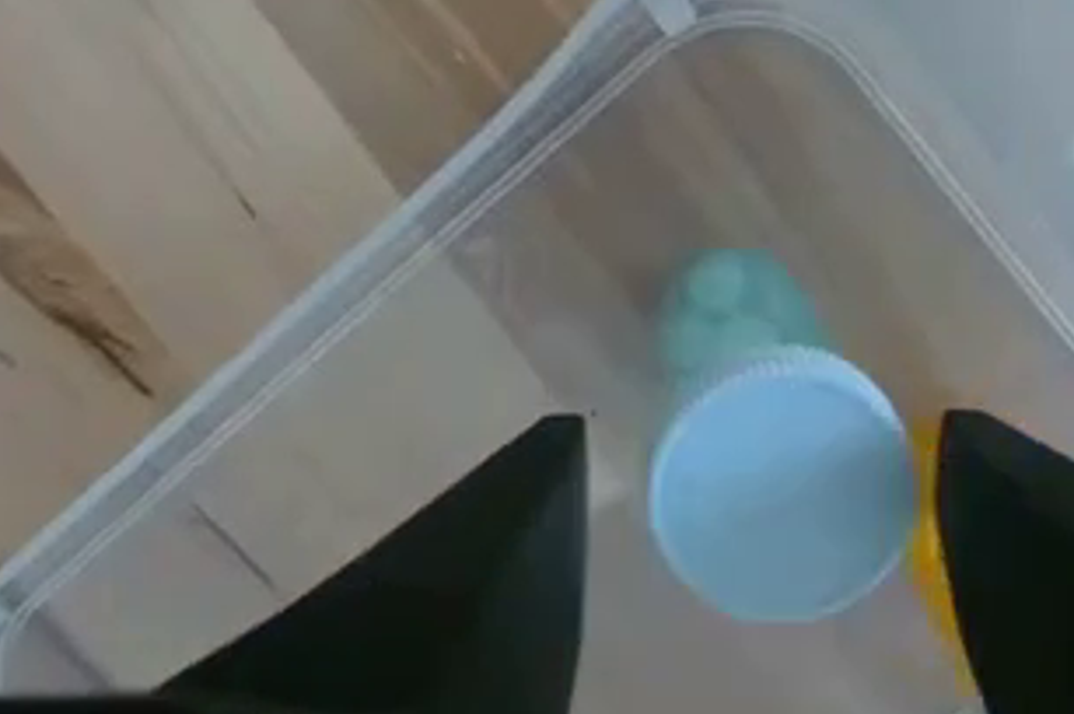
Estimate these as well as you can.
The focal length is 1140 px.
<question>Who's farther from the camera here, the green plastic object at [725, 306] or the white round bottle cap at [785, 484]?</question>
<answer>The green plastic object</answer>
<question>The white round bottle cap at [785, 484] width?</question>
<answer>0.025 meters</answer>
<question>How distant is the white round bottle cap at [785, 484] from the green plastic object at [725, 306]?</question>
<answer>0.062 meters</answer>
